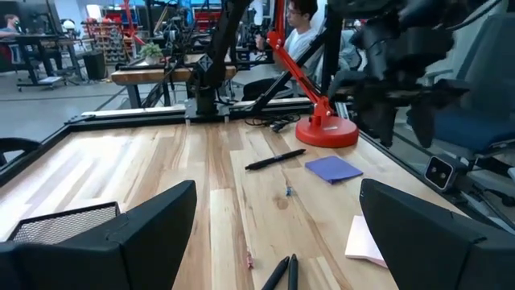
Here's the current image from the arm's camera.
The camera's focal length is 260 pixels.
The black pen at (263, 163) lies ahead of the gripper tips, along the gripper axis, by 37.3 cm.
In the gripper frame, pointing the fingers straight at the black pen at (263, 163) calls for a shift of 0.3 cm left and 15.0 cm down.
